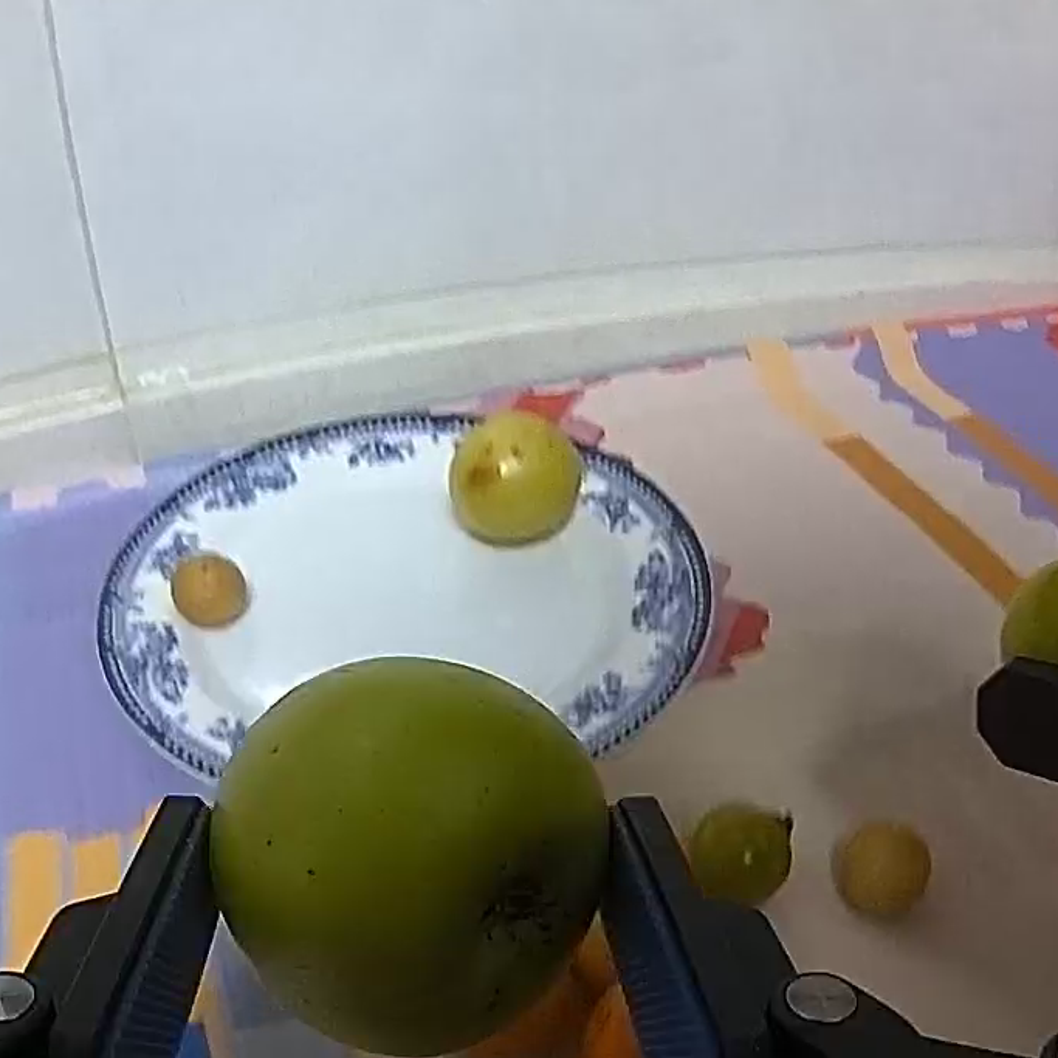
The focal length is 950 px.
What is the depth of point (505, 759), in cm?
10.3
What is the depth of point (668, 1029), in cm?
8.5
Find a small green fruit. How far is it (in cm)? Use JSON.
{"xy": [738, 855], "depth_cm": 22.6}
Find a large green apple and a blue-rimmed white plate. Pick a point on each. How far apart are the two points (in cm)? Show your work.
Large green apple: pixel (409, 871), depth ≈ 9.5 cm
Blue-rimmed white plate: pixel (620, 688), depth ≈ 29.0 cm
Difference in the image plane ≈ 6.6 cm
Depth difference = 29.0 - 9.5 = 19.5 cm
Straight-line distance = sqrt(difference in the image plane^2 + depth difference^2) = sqrt(6.6^2 + 19.5^2) = 20.6 cm
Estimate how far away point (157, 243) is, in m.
0.375
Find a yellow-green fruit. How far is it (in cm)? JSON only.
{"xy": [511, 477], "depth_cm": 34.0}
